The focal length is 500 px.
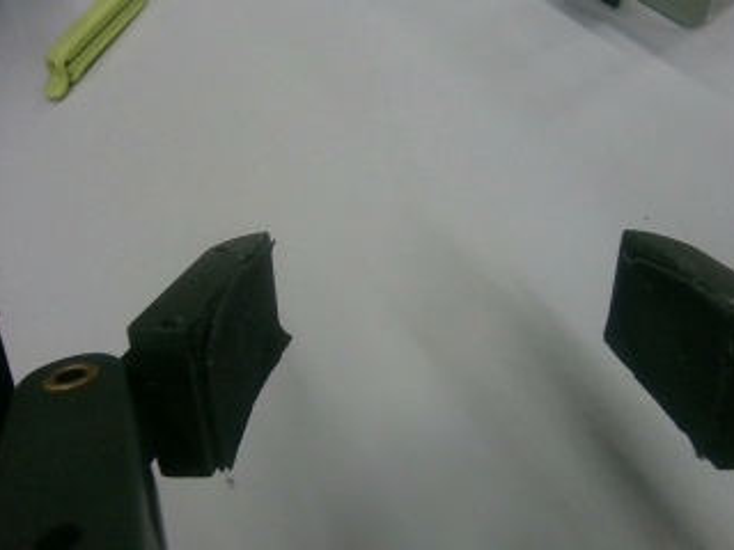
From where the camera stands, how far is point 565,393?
4.82 inches

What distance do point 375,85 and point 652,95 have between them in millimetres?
95

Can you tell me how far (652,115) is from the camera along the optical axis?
14.6 centimetres

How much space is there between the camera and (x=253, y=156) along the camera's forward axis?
190 millimetres

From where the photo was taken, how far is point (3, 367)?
0.651 feet

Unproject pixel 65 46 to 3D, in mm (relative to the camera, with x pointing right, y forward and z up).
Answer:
(-134, 234, 102)

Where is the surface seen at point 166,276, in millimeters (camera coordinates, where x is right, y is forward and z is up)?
(-69, 179, 0)

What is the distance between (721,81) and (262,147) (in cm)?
15.5

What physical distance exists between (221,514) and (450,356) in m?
0.076

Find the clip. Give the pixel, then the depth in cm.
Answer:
[92, 42], 23.9 cm

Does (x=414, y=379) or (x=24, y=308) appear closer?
(x=414, y=379)

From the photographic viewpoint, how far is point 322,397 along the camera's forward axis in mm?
143

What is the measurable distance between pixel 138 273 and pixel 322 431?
9.2 centimetres

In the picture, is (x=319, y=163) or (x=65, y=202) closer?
(x=319, y=163)

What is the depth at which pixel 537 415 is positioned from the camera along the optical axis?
122 mm

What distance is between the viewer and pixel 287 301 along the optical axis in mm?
160

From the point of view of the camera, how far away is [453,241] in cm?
15.0

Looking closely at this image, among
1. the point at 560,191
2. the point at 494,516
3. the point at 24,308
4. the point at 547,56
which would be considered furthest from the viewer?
the point at 24,308
